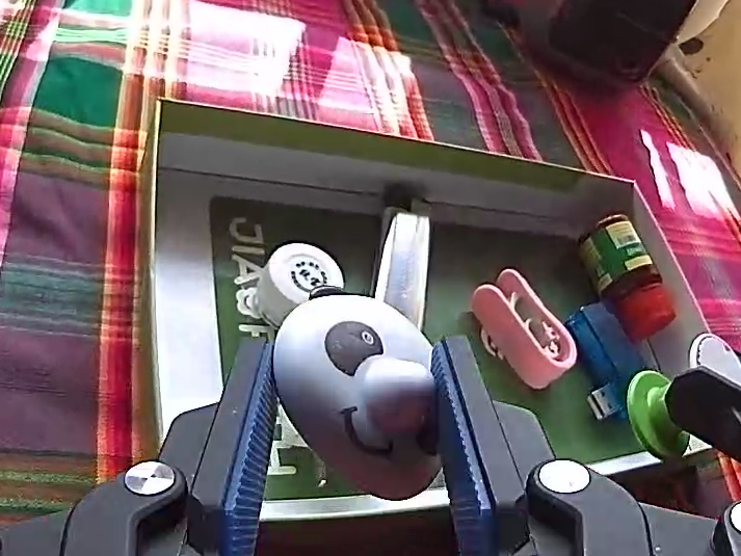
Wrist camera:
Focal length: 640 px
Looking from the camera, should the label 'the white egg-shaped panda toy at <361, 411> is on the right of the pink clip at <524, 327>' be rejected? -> Yes.
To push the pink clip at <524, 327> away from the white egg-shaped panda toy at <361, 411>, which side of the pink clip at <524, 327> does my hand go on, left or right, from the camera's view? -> Left.
